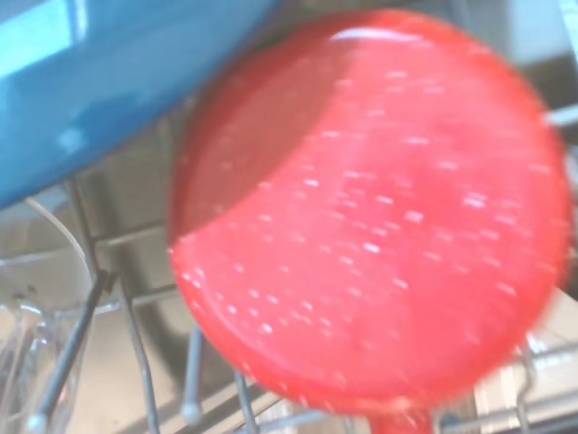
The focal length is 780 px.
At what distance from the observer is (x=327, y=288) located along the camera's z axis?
6.28 inches

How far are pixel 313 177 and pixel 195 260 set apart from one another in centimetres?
3.0

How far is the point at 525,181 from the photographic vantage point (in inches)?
6.20

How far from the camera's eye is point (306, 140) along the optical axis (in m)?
0.16

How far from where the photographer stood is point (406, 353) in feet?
0.52

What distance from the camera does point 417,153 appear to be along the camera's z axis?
159 millimetres

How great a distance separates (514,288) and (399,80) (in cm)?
4.8

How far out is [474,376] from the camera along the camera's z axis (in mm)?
158

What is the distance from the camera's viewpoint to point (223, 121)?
0.536 ft

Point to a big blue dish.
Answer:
[34, 51]

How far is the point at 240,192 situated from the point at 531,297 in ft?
0.20

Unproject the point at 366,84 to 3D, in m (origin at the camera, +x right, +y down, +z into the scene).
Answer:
(0.016, -0.027, 0.160)

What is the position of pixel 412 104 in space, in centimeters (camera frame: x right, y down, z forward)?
(2.5, -2.3, 15.9)

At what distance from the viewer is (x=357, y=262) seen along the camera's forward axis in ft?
0.52
